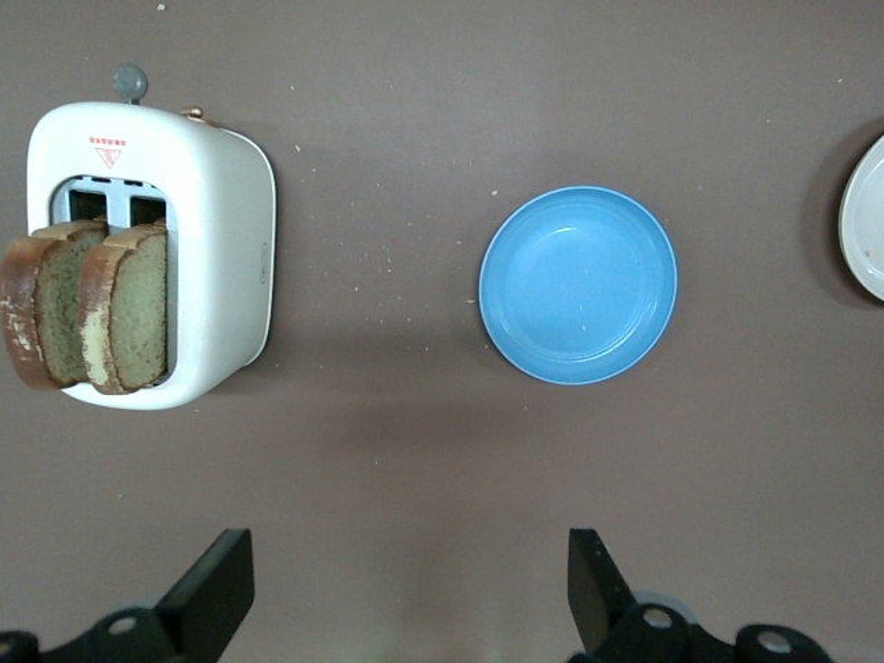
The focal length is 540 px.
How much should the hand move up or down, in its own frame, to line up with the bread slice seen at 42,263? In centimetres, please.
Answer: Go 9.3 cm up.
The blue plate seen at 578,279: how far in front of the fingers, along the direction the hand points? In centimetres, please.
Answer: 39.1 cm forward.
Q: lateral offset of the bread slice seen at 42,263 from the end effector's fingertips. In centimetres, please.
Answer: Something like 23.2 cm to the left.
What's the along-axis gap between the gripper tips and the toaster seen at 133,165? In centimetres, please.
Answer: 21.4 cm more.
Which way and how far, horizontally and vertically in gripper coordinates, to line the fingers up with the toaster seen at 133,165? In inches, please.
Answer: To center the toaster seen at 133,165 on the tool axis, the gripper moves 8.1 in to the left and 6.4 in up.
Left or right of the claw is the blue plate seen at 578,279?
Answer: Right, as far as I can tell.
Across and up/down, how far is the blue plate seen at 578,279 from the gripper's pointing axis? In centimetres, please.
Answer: Shift 14.4 cm to the right and 8.7 cm up.
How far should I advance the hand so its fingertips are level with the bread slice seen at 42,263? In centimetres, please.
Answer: Around 16.2 cm forward.
